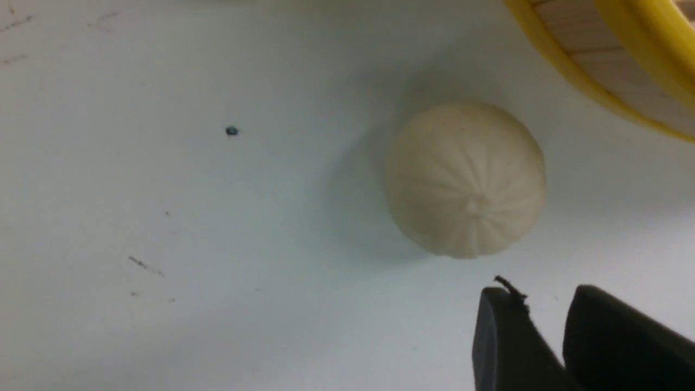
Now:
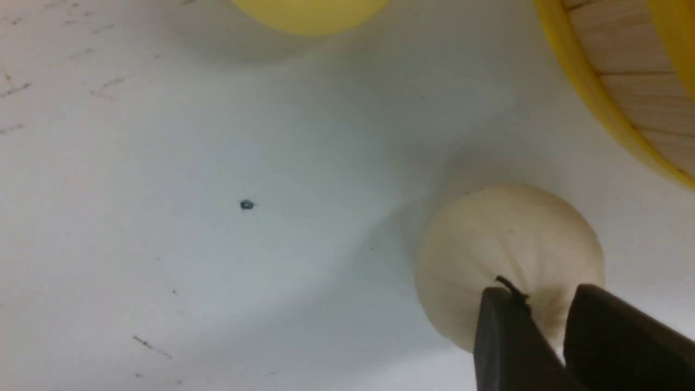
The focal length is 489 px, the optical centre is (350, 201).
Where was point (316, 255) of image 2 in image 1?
[295, 177]
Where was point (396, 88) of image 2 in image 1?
[363, 22]
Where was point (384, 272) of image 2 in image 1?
[355, 191]
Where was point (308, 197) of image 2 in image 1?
[287, 123]
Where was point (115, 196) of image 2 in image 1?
[110, 123]
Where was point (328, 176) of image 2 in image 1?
[304, 104]
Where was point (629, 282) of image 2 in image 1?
[568, 197]
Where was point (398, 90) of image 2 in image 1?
[365, 24]
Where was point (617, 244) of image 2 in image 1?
[557, 163]
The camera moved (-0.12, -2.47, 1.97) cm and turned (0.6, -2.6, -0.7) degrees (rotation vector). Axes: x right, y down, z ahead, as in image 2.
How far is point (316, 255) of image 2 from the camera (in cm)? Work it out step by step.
In image 1: (295, 177)
Lens distortion: small
Without the rotation = (295, 177) rotated by (-0.6, 2.6, 0.7) degrees = (318, 182)
Parallax in y = 182 - 255 = -73 px
Pixels from centre = 182 - 201 = -19 px
Depth = (focal length · move down - pixels from centre · move ahead) / parallax = (489 · (-2.47) - (-19) · 1.97) / (-73) = (-1207.83 - (-37.43)) / (-73) = -1170.4 / (-73) = 16.0 cm
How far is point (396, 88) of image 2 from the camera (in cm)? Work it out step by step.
In image 1: (363, 22)
Lens distortion: small
Without the rotation = (363, 22) rotated by (-0.6, 2.6, 0.7) degrees = (387, 28)
Parallax in y = 28 - 88 = -60 px
Pixels from centre = 28 - 201 = -173 px
Depth = (focal length · move down - pixels from centre · move ahead) / parallax = (489 · (-2.47) - (-173) · 1.97) / (-60) = (-1207.83 - (-340.81)) / (-60) = -867.02 / (-60) = 14.5 cm
